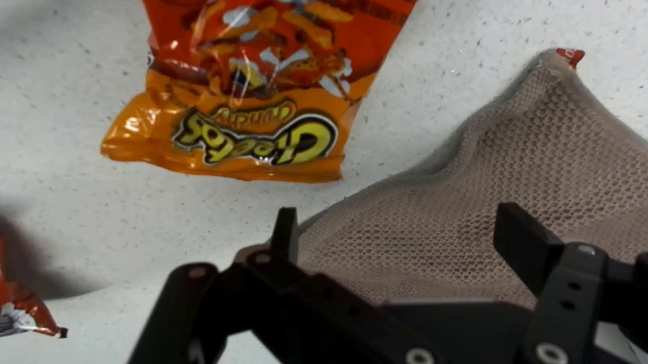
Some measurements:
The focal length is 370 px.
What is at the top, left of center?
A bag of Crunchy Cheetos

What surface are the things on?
They are on a pale, speckled surface that looks like a countertop.

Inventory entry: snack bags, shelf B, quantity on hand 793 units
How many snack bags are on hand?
There are 793 units on hand.

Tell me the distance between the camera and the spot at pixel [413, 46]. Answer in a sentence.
Measured from the camera, the spot at pixel [413, 46] is 18.7 centimeters away.

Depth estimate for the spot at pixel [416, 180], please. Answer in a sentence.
Along the camera's viewing axis, the spot at pixel [416, 180] is 24.5 centimeters out.

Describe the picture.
A black gripper hovers over a pale speckled surface with an upside-down orange Cheetos bag, a brownish-grey textured cloth, and part of another reddish package at the left edge.

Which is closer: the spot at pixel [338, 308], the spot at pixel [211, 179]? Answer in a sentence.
For the spot at pixel [338, 308] versus the spot at pixel [211, 179], closer to the camera is the spot at pixel [338, 308].

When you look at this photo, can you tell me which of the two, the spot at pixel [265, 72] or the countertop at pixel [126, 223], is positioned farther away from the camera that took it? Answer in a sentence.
Of the spot at pixel [265, 72] and the countertop at pixel [126, 223], the camera is farther from the countertop at pixel [126, 223].

